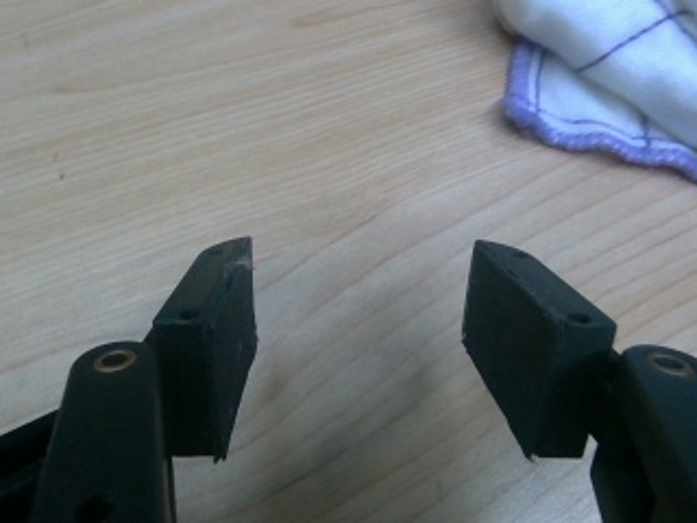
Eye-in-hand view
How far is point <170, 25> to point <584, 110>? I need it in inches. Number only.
6.0
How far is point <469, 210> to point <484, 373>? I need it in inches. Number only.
2.3
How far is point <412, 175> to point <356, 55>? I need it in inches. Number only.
2.3
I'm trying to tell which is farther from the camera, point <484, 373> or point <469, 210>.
point <469, 210>
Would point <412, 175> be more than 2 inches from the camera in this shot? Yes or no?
Yes
